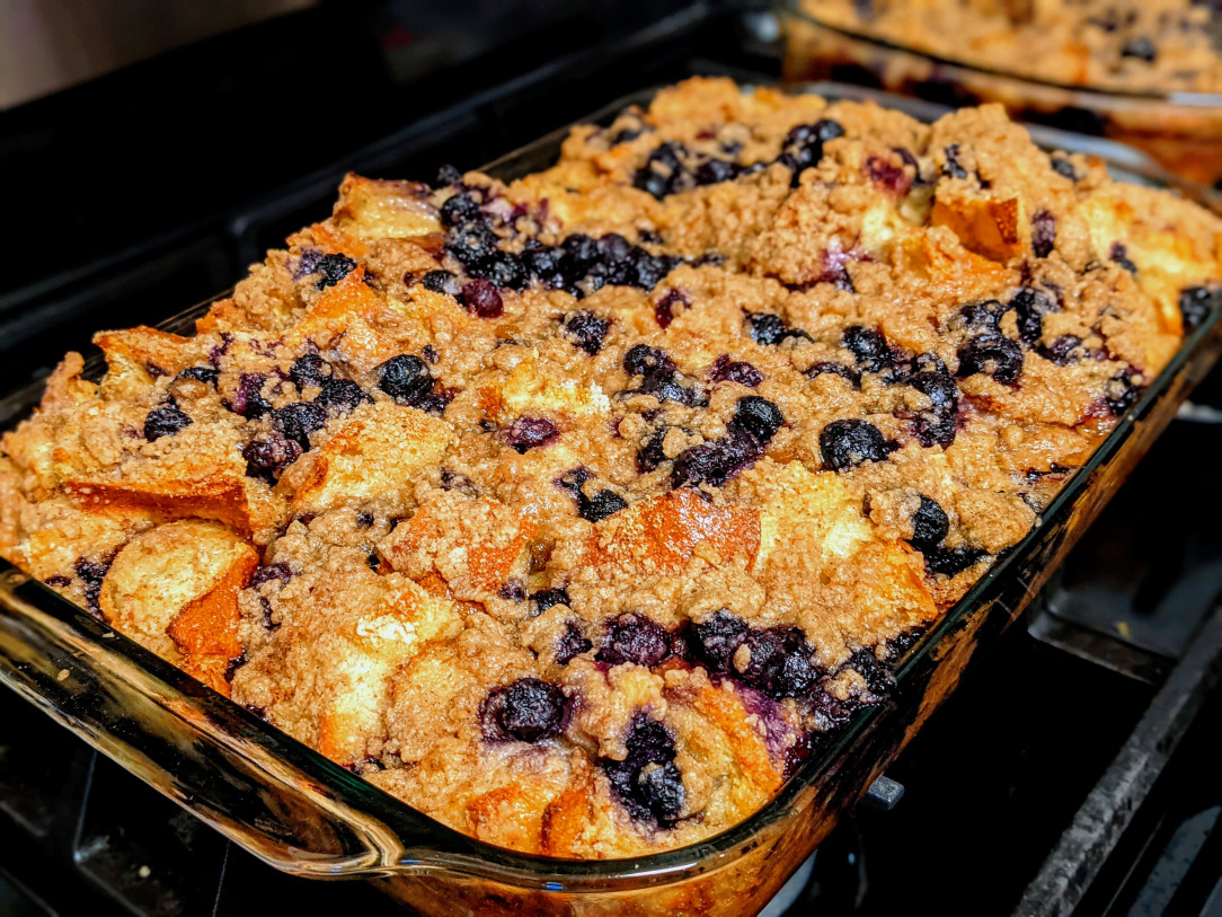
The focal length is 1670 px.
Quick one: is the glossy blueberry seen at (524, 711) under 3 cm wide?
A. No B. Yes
B
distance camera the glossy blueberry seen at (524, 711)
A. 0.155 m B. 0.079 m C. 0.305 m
C
